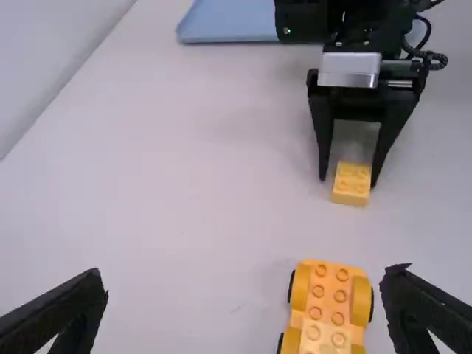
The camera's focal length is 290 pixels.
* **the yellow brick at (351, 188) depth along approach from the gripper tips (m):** 0.163
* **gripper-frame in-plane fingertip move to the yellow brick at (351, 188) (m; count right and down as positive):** [0.099, 0.050]
